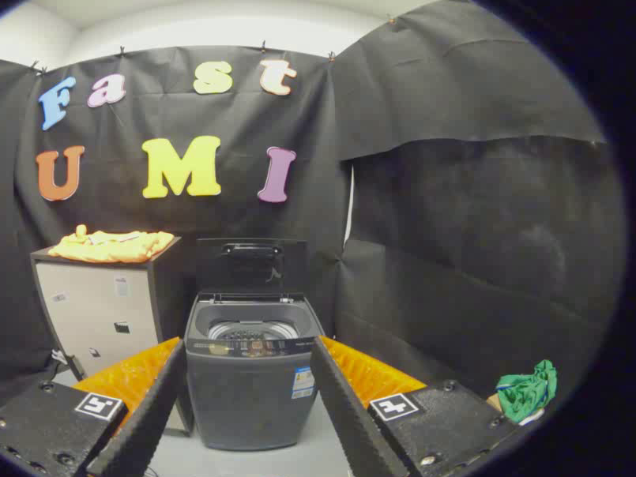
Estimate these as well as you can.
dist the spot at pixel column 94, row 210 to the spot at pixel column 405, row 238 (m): 1.347
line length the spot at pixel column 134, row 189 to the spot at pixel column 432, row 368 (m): 1.457
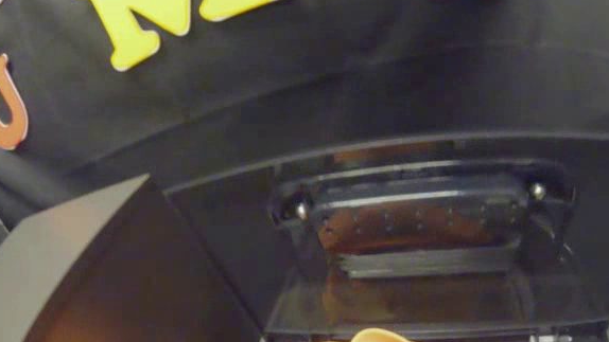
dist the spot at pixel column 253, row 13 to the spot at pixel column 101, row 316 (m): 0.468
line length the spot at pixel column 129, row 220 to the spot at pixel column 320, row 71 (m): 0.364
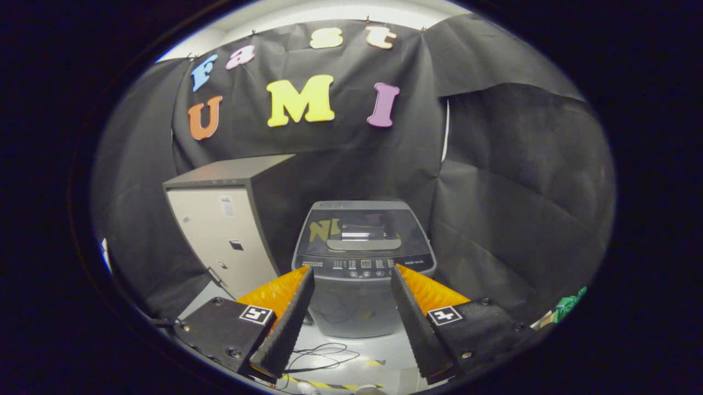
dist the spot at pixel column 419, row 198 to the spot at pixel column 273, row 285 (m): 0.940
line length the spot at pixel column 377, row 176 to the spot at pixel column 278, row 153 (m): 0.536
